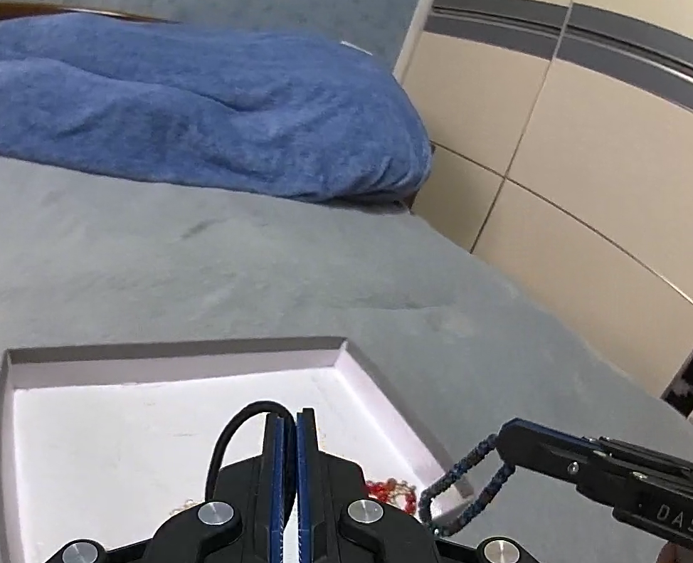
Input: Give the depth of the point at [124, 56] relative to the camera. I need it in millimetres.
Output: Around 843 mm
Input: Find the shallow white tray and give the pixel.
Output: [178, 359]
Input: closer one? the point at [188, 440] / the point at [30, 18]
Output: The point at [188, 440]
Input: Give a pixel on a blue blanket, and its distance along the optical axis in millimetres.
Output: [150, 109], 774 mm
